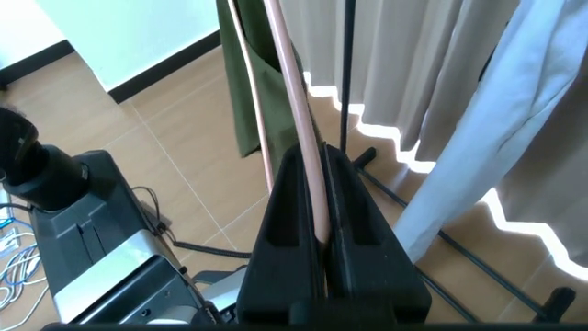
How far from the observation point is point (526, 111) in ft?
0.91

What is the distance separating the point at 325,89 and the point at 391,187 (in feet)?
1.95

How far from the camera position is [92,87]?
1.82m

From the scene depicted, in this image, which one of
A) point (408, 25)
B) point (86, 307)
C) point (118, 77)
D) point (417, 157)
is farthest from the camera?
point (118, 77)

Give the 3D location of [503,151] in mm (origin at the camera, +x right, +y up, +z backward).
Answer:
(237, 17, -335)

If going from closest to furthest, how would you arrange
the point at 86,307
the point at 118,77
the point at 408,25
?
the point at 86,307
the point at 408,25
the point at 118,77

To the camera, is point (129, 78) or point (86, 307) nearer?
point (86, 307)

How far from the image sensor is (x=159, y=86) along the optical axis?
1.71 m

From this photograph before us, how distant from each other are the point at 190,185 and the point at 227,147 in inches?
9.29

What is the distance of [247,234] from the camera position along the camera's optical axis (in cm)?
113.9

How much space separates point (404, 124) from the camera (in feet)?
3.55

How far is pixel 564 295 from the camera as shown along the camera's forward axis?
0.84 meters

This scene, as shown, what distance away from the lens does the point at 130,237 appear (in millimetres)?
415

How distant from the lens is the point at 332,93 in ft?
4.70

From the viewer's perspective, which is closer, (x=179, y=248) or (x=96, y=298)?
(x=96, y=298)

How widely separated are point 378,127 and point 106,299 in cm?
103.4

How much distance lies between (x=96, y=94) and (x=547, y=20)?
2102mm

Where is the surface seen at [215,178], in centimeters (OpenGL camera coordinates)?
(-34.2, -5.3, -130.8)

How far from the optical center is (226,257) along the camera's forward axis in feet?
3.63

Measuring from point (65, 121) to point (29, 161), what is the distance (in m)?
1.67

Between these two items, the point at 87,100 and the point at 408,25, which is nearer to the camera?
the point at 408,25

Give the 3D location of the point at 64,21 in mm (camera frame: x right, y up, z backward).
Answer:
(-1055, 668, -1356)

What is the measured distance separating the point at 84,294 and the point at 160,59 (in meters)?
1.65
